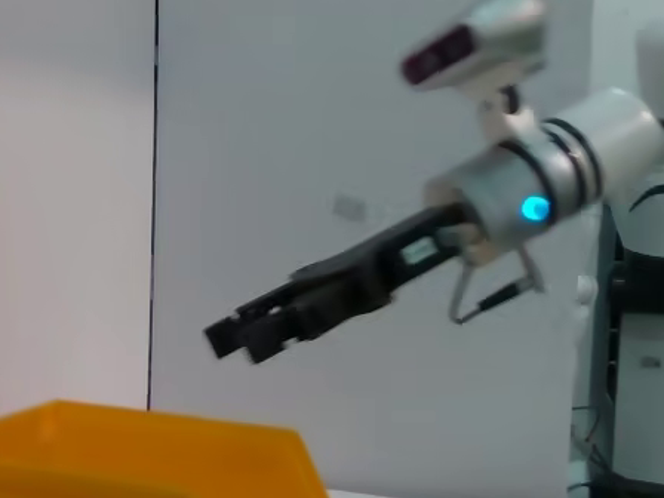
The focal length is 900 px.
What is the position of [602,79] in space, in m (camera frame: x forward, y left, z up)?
(2.440, -0.706, 0.444)

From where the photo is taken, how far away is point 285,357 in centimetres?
84.6

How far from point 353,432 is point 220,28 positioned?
39.5 centimetres

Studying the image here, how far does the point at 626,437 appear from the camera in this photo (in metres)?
2.370

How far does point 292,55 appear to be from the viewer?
0.833m

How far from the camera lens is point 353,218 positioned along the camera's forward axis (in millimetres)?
827

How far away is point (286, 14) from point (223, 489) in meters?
0.456

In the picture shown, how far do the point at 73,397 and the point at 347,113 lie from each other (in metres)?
0.349

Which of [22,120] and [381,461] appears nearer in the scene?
[22,120]

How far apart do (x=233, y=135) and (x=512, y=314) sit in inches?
11.94

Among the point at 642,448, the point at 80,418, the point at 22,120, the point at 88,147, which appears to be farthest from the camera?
the point at 642,448

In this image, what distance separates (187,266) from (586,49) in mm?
405

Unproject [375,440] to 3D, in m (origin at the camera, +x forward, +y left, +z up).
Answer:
(0.830, -0.040, -0.177)

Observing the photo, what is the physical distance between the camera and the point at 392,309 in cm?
82.2

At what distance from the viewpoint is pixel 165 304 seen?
871mm

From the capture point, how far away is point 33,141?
2.274 feet

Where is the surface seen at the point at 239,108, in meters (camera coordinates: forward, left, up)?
(0.846, 0.087, 0.131)

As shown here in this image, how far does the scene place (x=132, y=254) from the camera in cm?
84.0

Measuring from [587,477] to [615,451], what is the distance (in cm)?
10.3

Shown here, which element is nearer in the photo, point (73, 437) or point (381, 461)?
point (73, 437)

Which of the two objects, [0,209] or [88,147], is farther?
[88,147]

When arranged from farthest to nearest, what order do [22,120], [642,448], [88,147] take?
1. [642,448]
2. [88,147]
3. [22,120]

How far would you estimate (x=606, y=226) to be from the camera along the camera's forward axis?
2303mm
